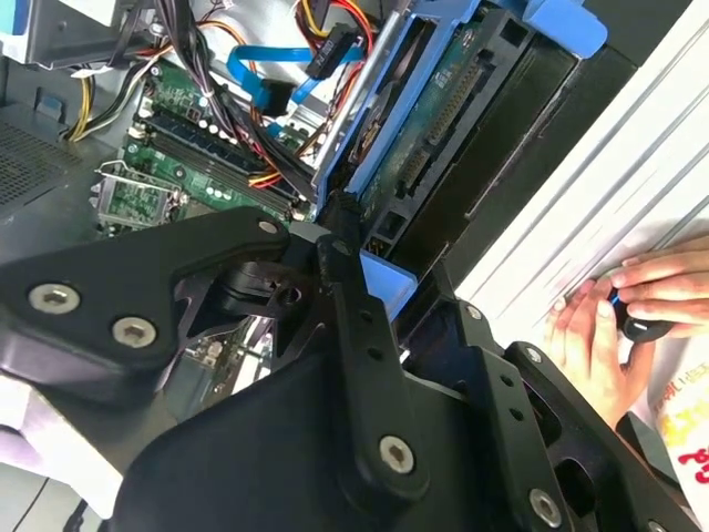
The photo places pixel [305, 88] at a depth of 31 cm.
Pixel [571, 334] has a depth from the camera of 43 cm.
Judging by eye, pixel [582, 20] is 9 cm from the camera.
